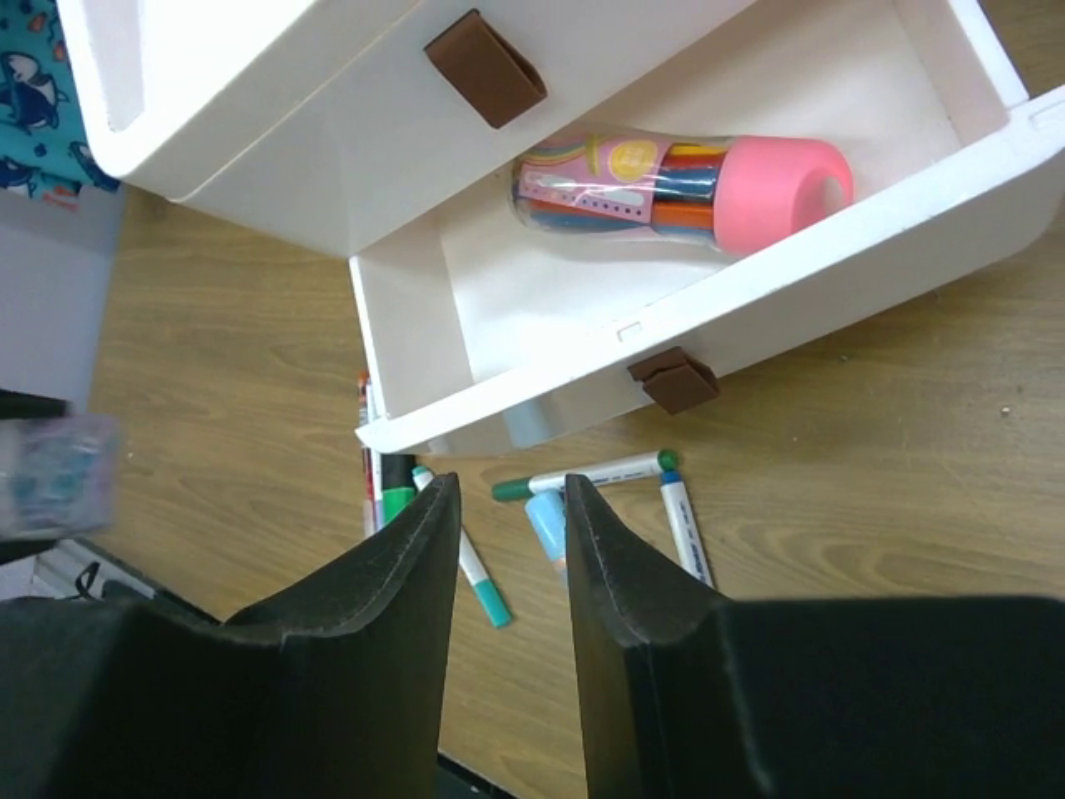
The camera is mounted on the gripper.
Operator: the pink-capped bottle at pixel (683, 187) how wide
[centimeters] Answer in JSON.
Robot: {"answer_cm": 3.5}
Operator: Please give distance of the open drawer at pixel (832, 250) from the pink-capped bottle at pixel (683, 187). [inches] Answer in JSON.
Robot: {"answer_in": 2.8}
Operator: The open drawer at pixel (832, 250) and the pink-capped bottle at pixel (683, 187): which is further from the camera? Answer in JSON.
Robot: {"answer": "pink-capped bottle"}
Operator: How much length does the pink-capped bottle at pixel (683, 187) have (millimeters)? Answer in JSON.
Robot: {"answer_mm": 131}
